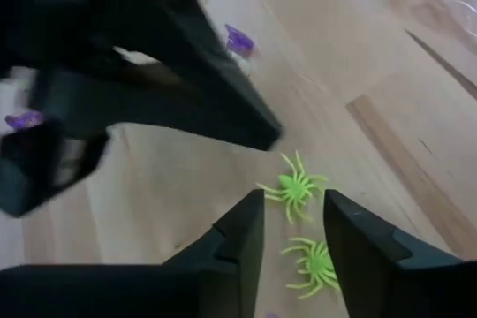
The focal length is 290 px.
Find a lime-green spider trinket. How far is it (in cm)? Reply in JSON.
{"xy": [319, 266], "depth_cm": 12.5}
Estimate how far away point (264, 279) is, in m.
0.135
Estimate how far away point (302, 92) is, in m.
0.152
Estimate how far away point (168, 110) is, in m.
0.114
